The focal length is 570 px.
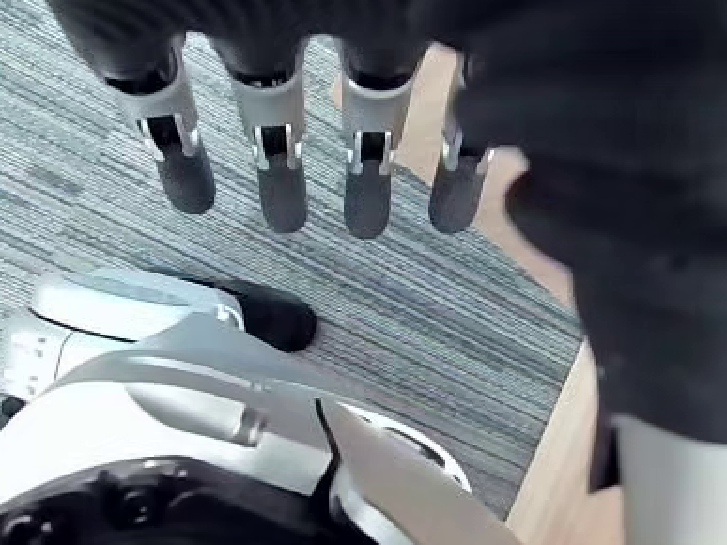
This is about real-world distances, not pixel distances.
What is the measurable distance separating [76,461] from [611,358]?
91 mm

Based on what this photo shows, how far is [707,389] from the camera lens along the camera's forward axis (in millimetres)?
54

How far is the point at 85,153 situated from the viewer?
0.576 metres

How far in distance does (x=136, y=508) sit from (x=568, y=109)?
0.082 m

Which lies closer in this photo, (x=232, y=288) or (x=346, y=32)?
(x=346, y=32)

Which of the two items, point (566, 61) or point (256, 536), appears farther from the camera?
point (256, 536)

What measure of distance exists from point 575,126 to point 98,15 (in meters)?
0.065

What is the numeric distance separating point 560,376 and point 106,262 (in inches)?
21.78

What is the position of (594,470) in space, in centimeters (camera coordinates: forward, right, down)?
(7.4, 3.0, 2.6)

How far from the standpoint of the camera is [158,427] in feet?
0.339

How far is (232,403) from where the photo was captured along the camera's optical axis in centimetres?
10.8

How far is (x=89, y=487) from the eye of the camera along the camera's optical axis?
89 millimetres

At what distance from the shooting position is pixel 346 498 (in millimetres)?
86

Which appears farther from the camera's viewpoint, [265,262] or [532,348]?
[532,348]

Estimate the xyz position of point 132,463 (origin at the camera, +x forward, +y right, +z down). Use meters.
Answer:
(0.096, -0.040, 0.033)

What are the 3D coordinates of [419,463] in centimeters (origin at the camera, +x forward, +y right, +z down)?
(10.4, 1.1, 3.6)

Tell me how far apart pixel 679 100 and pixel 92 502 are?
0.092 meters

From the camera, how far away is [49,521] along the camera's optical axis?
0.083 meters

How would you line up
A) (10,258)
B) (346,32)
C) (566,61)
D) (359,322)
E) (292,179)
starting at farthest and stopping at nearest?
(359,322) → (10,258) → (292,179) → (346,32) → (566,61)

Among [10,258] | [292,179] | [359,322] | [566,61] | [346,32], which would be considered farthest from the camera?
[359,322]

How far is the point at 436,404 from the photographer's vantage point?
67.6 cm

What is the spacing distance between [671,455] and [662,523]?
10mm

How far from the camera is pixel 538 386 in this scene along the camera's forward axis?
719 millimetres
